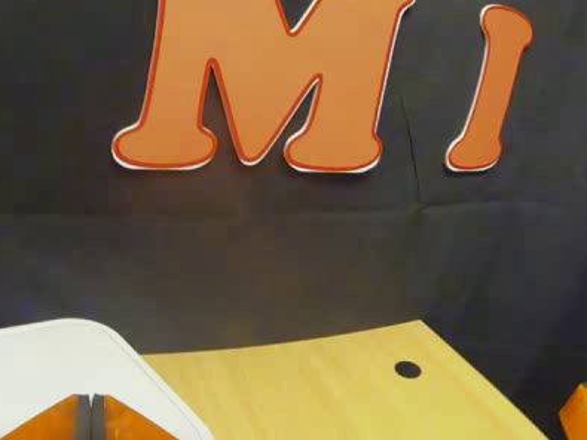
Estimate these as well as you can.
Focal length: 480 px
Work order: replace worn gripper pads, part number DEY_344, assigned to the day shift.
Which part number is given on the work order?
DEY_344
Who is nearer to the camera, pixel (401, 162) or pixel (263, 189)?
pixel (263, 189)
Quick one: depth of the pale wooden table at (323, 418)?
73.4 cm
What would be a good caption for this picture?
Orange letters above a pale wooden surface
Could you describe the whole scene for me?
Large orange letters with pale edges are fixed to a dark, creased backdrop. In front of it is a pale wooden surface with a round black spot, partly covered by a white object with a rounded corner. Orange pieces of what looks like a gripper show at the bottom edge.
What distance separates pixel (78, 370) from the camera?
34.2 cm
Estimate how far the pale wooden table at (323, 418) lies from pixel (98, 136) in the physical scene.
60.4 cm
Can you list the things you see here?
Orange letters, dark backdrop, pale wooden surface, white rounded object, orange gripper tips
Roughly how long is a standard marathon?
About 42.2 kilometres
